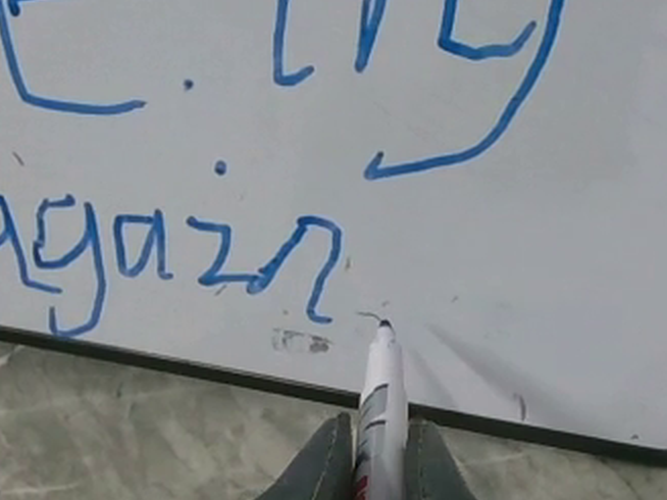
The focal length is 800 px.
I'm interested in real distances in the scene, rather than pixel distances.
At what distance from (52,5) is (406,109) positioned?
0.086 meters

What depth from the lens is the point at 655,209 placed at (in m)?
0.174

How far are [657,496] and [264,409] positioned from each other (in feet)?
0.410

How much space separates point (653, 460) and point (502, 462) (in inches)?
1.71

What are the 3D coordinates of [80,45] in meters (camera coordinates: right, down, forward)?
(-0.059, -0.047, 0.200)

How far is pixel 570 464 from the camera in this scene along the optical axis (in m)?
0.221

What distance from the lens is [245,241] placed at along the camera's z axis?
211 mm

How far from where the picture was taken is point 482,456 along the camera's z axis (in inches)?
9.09

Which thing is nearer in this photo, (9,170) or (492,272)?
(492,272)

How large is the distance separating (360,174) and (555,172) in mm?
46

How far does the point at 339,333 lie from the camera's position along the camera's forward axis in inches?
8.46

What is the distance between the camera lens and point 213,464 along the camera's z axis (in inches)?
10.45

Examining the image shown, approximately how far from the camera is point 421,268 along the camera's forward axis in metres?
0.199

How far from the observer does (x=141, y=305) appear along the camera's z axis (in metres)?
0.230

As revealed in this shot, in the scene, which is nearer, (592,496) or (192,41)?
(192,41)

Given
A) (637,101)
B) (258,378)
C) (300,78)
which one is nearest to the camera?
(637,101)

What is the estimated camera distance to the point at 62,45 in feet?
0.661

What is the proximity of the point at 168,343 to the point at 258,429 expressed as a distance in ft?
0.157

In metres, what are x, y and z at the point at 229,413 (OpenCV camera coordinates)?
(-0.034, 0.054, 0.266)

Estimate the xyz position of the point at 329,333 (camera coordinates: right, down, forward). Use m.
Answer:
(-0.001, 0.023, 0.216)

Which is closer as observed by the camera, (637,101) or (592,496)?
(637,101)

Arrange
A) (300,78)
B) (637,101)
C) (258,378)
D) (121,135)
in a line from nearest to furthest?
(637,101), (300,78), (121,135), (258,378)

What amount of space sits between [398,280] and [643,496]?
3.68 inches
